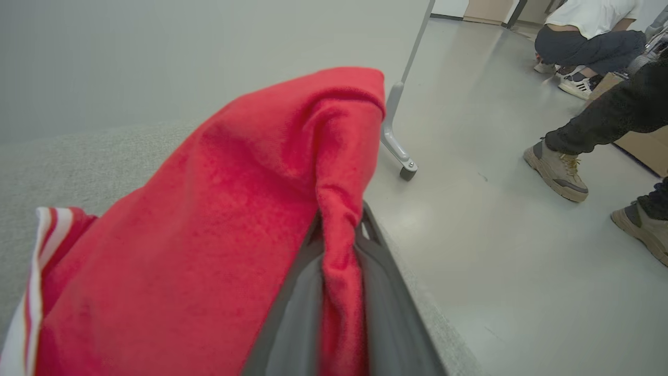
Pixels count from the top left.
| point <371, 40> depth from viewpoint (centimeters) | 62 |
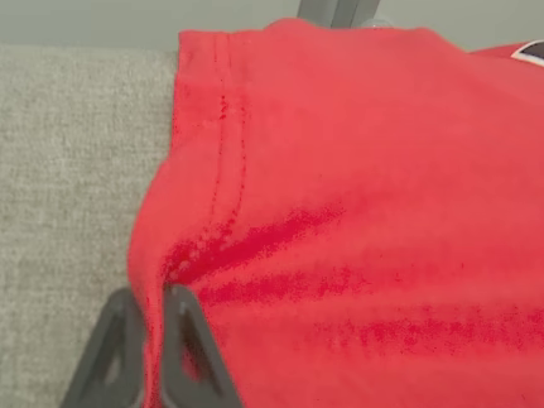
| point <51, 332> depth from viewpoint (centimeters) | 9 |
